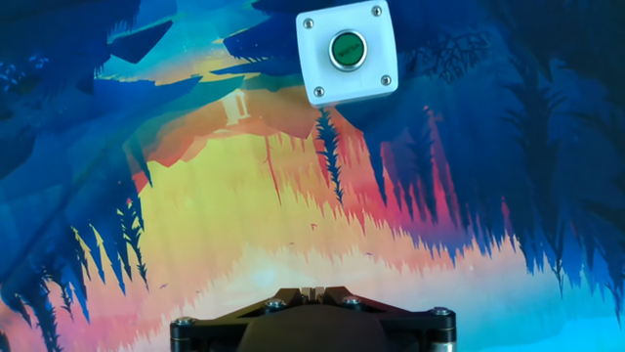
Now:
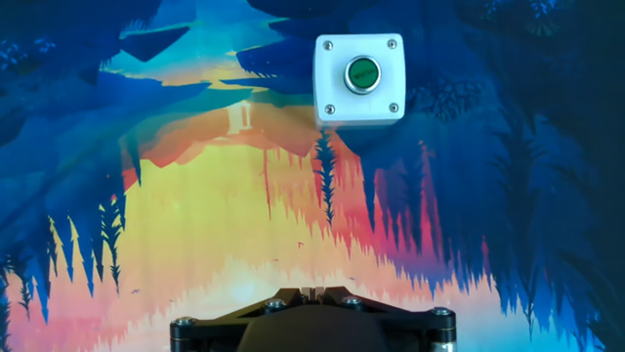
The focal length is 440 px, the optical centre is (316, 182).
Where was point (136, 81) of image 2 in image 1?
[130, 84]
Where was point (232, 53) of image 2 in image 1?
[219, 41]
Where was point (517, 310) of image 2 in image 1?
[544, 268]
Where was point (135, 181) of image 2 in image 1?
[146, 183]
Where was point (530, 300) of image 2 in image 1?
[558, 257]
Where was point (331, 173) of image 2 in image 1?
[335, 152]
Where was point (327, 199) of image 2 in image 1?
[335, 179]
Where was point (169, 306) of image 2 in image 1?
[197, 297]
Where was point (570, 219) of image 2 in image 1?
[597, 168]
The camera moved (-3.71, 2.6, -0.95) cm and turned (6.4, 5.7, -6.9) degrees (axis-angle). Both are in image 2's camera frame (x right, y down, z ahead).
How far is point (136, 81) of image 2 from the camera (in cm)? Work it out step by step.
Match in image 1: (130, 84)
Lens distortion: small
Corrected for the turn = (130, 84) rotated by (-6.4, -5.7, 6.9) degrees = (92, 106)
Parallax in x = 92 − 136 = -44 px
Pixels from centre = 92 − 316 = -224 px
Depth = (focal length × move right − pixels from centre × move ahead) / parallax = (440 × (-3.71) − (-224) × (-0.95)) / (-44) = (-1632.4 − 212.8) / (-44) = -1845.2 / (-44) = 41.9 cm
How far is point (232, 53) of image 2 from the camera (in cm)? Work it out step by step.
Match in image 1: (219, 41)
Lens distortion: small
Corrected for the turn = (219, 41) rotated by (-6.4, -5.7, 6.9) degrees = (191, 78)
Parallax in x = 191 − 232 = -41 px
Pixels from centre = 191 − 316 = -125 px
Depth = (focal length × move right − pixels from centre × move ahead) / parallax = (440 × (-3.71) − (-125) × (-0.95)) / (-41) = (-1632.4 − 118.75) / (-41) = -1751.15 / (-41) = 42.7 cm
